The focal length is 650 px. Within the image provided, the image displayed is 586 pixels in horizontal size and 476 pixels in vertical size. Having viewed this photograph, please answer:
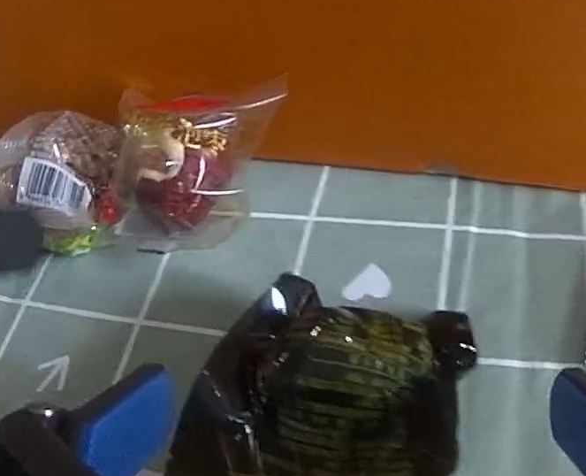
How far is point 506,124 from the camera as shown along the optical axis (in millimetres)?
204

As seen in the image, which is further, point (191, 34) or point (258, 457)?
point (191, 34)

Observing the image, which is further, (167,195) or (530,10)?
(167,195)

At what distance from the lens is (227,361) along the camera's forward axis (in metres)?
0.162

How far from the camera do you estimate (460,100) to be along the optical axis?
0.663 feet

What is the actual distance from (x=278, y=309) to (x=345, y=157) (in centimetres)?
8.7

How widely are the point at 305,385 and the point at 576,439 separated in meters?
0.066

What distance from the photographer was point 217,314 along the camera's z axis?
0.207 metres

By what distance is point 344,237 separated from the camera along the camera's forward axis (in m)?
0.220

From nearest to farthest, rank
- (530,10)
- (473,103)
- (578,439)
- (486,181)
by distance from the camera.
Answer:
(578,439) → (530,10) → (473,103) → (486,181)

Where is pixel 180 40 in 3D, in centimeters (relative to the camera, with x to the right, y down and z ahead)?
(-3.9, -6.6, 21.5)

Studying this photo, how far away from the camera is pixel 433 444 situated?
0.141 metres

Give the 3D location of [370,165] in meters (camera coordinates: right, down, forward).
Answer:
(0.028, -0.026, 0.236)

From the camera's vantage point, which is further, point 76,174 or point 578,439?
point 76,174

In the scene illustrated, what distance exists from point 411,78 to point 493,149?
38mm

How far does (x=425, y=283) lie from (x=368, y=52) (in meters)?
0.074

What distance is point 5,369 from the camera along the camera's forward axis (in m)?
0.204

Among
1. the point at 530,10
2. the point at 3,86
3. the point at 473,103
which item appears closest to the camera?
the point at 530,10

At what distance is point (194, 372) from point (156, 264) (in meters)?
0.047

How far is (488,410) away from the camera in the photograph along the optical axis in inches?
6.75

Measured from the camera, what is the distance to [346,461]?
14.8 centimetres

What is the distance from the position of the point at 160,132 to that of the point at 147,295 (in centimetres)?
5.3

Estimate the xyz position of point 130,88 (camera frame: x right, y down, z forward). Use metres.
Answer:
(-0.061, -0.055, 0.238)
